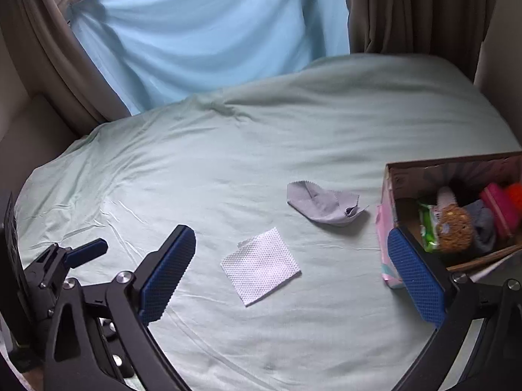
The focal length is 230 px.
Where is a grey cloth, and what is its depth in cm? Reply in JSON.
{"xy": [337, 208], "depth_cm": 40.0}
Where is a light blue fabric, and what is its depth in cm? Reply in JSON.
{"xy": [246, 2], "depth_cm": 71.5}
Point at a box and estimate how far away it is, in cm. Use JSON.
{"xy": [405, 181], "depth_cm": 33.3}
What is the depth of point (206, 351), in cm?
26.7
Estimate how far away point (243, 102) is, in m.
0.638
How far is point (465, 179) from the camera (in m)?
0.314
